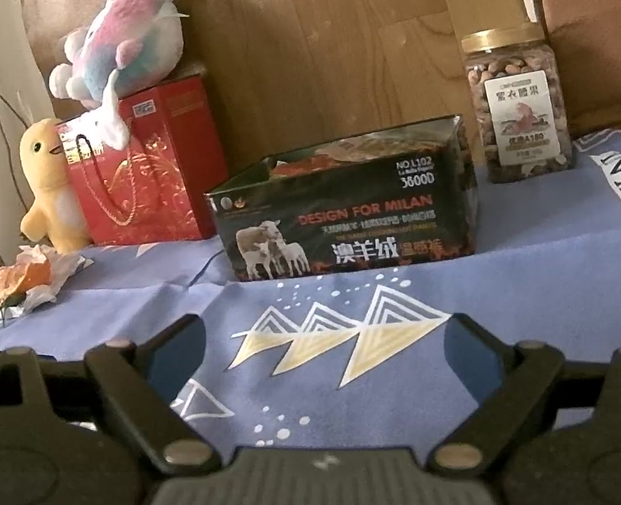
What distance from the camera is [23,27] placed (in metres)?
0.62

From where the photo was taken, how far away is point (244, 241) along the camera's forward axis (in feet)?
1.20

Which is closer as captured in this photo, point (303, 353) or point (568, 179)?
point (303, 353)

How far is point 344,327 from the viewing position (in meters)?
0.28

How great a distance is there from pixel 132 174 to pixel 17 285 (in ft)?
0.66

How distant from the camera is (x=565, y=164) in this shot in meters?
0.40

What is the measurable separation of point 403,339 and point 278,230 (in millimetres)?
140

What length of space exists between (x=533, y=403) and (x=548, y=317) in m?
0.18

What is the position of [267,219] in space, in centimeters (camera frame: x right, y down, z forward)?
(-3.3, -2.5, 34.9)

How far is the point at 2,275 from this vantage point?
1.675ft

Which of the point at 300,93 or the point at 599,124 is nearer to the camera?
the point at 599,124

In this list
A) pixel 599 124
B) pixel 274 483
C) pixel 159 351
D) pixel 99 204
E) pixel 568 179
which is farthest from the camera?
pixel 99 204

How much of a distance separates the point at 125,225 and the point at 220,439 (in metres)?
0.42

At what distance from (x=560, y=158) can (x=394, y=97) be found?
0.703 ft

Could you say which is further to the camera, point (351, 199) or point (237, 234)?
point (237, 234)

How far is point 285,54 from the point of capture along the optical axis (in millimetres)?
532

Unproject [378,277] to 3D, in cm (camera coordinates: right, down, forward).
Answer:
(4.7, 1.8, 32.1)

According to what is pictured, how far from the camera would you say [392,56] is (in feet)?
1.62

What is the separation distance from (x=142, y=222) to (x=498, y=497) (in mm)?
567

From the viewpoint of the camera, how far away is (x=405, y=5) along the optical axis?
459 mm

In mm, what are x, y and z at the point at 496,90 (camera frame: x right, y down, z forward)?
(175, -150, 388)

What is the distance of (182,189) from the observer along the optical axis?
1.703 ft

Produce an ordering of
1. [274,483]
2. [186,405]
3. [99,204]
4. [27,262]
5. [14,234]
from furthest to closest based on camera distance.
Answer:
[14,234] > [99,204] > [27,262] > [186,405] > [274,483]
